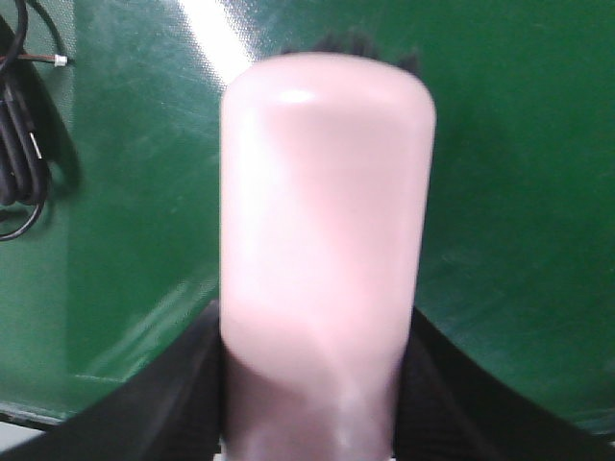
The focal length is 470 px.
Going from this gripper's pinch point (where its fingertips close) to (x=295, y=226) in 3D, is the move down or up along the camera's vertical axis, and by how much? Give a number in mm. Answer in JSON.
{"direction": "up", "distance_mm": 28}

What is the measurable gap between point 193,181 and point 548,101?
158 mm

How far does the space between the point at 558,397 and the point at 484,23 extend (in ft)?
0.591

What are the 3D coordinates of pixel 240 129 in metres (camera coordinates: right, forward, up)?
(-0.012, 0.085, 0.016)

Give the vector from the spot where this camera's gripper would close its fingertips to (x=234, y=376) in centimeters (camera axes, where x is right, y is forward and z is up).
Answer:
(-1.5, -2.2, -0.3)

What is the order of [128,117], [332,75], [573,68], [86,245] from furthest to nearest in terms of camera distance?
[86,245] > [128,117] > [573,68] > [332,75]

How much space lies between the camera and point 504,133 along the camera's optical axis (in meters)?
0.202

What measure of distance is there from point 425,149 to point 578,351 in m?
0.189

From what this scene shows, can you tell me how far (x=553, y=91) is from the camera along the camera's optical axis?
195 mm

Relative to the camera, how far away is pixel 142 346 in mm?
257

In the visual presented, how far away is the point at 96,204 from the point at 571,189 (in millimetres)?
218

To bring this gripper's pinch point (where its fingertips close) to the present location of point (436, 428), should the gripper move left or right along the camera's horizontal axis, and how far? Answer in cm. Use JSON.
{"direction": "right", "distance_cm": 2.0}

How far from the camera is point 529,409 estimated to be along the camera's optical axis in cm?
7.3

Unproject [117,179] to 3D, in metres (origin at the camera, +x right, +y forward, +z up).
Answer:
(-0.091, 0.229, 0.018)

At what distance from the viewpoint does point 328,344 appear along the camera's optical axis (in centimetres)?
9.0

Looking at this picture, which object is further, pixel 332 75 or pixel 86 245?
pixel 86 245

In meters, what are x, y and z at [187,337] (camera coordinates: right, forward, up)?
(-0.024, 0.094, -0.024)

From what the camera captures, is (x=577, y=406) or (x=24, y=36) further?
(x=577, y=406)

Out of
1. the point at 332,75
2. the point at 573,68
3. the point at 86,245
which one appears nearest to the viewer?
the point at 332,75

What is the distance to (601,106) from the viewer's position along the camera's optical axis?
19.5 centimetres

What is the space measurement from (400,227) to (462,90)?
0.130m

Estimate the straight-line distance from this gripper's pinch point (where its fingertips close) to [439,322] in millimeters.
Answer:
131

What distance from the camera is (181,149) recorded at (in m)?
0.220

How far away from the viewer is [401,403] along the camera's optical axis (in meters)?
0.096

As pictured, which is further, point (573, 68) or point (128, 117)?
point (128, 117)

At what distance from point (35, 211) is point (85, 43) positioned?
85 millimetres

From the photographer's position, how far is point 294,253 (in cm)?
8.6
